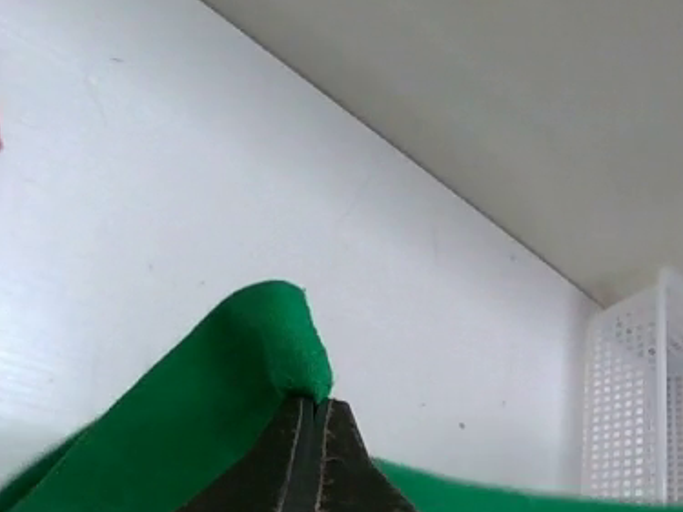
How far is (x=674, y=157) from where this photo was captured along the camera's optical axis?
62.6cm

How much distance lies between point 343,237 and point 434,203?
0.438 ft

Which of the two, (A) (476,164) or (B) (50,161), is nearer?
(B) (50,161)

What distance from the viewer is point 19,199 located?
1.255ft

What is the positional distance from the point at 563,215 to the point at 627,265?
0.128 metres

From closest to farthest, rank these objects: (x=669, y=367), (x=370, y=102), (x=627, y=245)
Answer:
(x=370, y=102), (x=627, y=245), (x=669, y=367)

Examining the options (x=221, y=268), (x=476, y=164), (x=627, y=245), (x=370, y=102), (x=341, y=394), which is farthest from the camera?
(x=627, y=245)

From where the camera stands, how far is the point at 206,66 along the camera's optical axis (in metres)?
0.499

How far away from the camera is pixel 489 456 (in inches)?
24.97

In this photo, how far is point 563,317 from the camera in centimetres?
79.2

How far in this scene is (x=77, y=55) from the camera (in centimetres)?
42.9

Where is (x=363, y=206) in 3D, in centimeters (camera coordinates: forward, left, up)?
(58.6, -1.8, 3.8)

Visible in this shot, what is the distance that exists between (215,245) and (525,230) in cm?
38.4

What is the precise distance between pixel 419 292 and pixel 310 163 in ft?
0.490

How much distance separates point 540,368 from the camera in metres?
0.733

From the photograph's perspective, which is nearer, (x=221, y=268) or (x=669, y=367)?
(x=221, y=268)

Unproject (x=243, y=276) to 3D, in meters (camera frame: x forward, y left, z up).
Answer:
(0.480, 0.065, -0.014)

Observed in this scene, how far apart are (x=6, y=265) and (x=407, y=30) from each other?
0.319 metres

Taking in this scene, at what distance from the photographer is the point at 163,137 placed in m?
0.460

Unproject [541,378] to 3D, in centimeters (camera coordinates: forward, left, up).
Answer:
(73.1, -20.8, -12.7)

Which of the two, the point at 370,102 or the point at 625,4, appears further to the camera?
the point at 370,102

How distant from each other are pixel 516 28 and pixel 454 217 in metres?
0.200

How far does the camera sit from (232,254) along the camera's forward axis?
47.7 centimetres
